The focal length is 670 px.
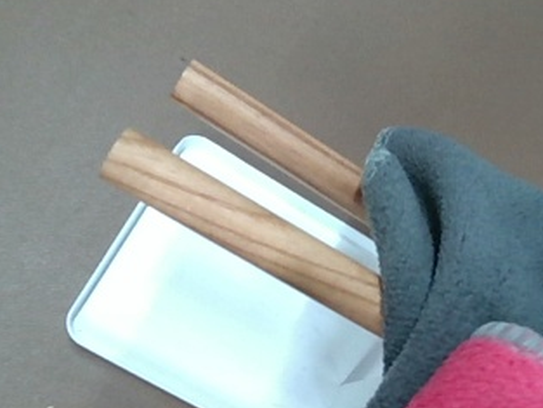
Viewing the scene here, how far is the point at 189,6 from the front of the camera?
1.107 feet

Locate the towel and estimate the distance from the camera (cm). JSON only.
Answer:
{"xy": [503, 342], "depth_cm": 14.6}

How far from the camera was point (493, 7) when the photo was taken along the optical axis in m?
0.386

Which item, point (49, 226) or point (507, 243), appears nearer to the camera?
point (507, 243)

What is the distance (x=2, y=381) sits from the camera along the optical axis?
26.8 cm

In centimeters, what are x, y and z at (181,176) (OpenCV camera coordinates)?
(-2.2, -0.7, 17.1)

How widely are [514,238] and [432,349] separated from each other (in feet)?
0.141

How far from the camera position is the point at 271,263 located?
0.173 m

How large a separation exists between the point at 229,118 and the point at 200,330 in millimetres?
113

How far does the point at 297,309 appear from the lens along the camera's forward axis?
30.4cm

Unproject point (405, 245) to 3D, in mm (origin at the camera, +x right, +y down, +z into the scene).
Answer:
(36, 11, 177)

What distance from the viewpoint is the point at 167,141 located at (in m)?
0.315

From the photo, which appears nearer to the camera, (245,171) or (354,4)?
(245,171)

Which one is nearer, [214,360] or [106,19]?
[214,360]

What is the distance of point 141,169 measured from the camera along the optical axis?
0.170 meters

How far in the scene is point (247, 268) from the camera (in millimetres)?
304

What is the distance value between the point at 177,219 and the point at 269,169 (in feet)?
0.495

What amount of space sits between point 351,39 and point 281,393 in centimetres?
18.4
